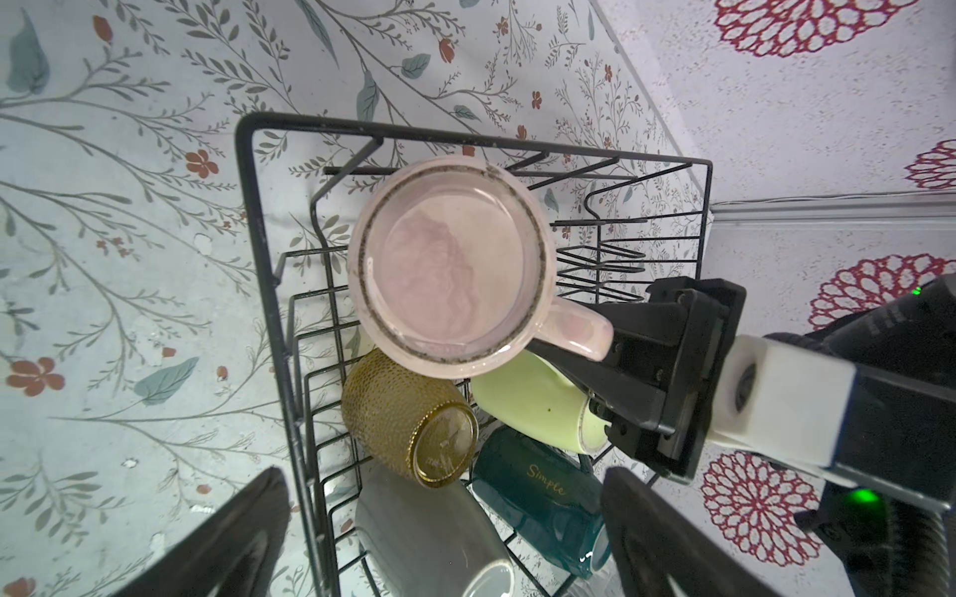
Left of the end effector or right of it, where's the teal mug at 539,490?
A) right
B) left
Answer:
A) right
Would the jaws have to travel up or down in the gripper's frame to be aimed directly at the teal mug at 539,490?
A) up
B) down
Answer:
B) down
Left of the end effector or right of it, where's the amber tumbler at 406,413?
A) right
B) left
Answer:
B) left
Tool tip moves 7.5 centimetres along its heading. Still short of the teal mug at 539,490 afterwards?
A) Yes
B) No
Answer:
A) Yes
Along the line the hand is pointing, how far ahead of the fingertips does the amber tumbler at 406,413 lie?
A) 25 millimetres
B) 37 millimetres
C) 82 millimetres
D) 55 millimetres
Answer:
C) 82 millimetres
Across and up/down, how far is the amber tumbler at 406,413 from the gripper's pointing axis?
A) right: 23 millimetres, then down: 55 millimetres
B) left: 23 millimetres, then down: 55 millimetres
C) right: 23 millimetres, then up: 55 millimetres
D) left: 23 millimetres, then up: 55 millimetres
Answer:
B) left: 23 millimetres, then down: 55 millimetres
